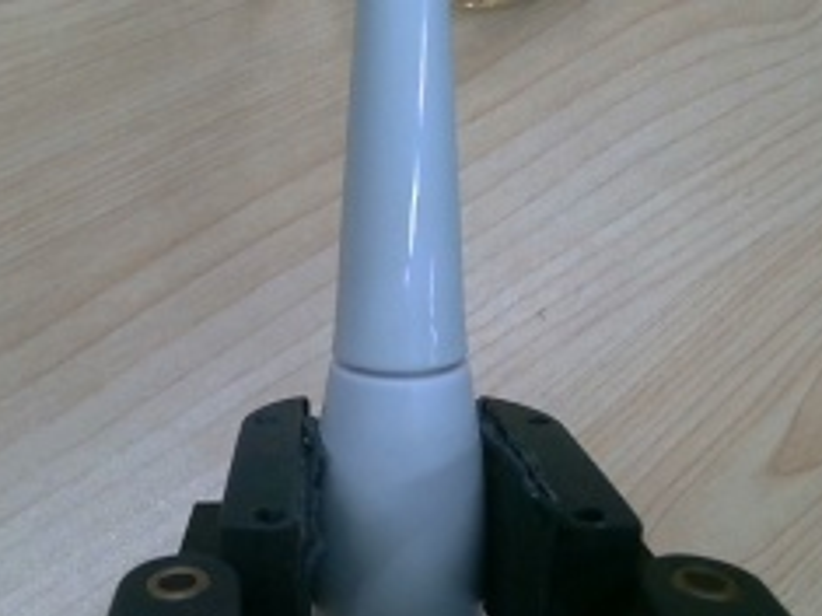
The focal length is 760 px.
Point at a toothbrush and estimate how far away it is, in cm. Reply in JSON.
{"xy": [400, 428], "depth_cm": 9.0}
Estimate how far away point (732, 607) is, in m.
0.07
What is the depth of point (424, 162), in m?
0.09
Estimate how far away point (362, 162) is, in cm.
9.0
